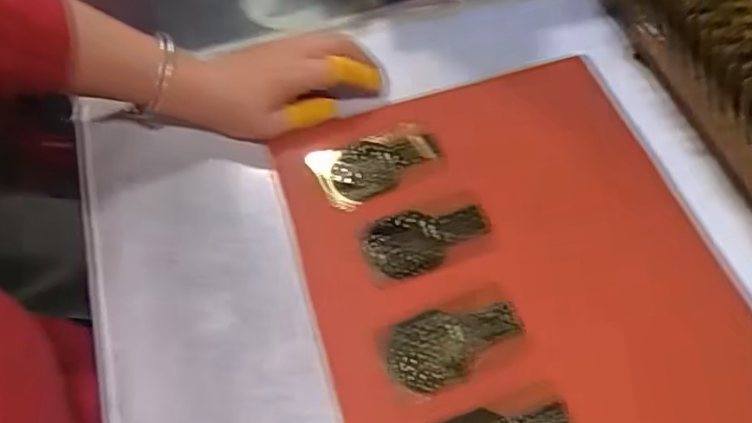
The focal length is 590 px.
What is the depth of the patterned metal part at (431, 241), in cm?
39.8
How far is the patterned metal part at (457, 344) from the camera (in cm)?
36.1
